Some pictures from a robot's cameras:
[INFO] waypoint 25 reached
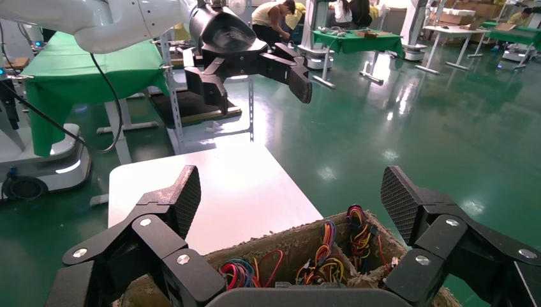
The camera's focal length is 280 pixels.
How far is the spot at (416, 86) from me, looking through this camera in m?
3.97

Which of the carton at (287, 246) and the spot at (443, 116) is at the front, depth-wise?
carton at (287, 246)

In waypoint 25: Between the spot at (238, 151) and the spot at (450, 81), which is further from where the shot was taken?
spot at (450, 81)

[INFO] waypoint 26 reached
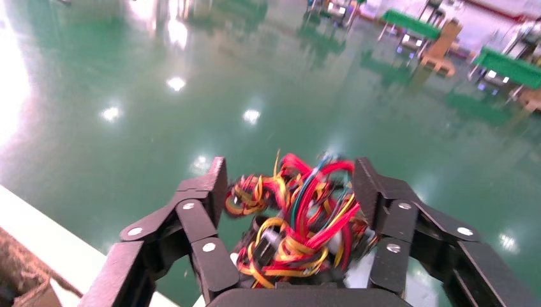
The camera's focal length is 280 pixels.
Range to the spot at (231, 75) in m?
2.74

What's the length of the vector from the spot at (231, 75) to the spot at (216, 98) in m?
0.52

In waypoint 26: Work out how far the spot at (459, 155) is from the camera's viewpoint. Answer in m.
2.89

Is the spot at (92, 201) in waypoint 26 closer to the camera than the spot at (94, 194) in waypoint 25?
yes

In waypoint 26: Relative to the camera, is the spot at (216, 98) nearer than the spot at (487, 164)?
yes

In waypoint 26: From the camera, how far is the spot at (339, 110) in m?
2.92

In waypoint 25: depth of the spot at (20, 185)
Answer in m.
1.73

